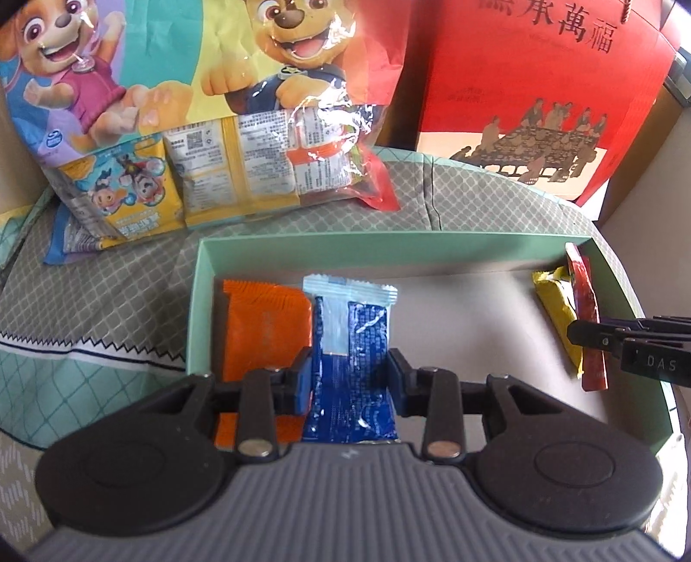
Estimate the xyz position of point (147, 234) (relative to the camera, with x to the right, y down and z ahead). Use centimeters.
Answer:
(-17.8, -3.8, 24.2)

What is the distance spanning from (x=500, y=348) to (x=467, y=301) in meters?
0.050

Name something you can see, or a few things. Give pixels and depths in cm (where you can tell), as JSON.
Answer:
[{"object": "red packet", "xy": [587, 302]}, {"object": "orange packet", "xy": [264, 329], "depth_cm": 20.0}, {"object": "shallow green box", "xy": [389, 242], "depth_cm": 22.7}, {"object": "large cartoon-dog snack bag", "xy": [194, 108], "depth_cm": 18.5}, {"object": "blue snack packet", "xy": [359, 337], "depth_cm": 14.8}, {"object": "red gift box", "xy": [540, 86], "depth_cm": 27.5}]

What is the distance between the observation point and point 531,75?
10.33 inches

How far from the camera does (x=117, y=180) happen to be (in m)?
0.199

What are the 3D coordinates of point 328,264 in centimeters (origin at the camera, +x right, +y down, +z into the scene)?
(-1.5, -1.0, 23.5)

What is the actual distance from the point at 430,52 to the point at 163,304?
0.321 metres

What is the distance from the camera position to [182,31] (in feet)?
0.501

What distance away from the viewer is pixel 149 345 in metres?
0.193

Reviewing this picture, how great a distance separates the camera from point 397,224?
310mm

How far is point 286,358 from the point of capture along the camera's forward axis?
0.191 meters

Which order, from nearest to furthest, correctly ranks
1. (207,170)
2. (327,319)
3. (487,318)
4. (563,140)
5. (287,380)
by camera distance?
1. (287,380)
2. (327,319)
3. (207,170)
4. (487,318)
5. (563,140)

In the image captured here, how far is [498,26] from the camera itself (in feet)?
0.697

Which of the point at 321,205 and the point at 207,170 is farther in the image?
the point at 321,205

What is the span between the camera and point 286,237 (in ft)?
0.670

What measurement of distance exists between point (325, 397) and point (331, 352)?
2.1 centimetres

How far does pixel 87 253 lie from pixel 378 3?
340 millimetres

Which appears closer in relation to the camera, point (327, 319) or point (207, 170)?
point (327, 319)
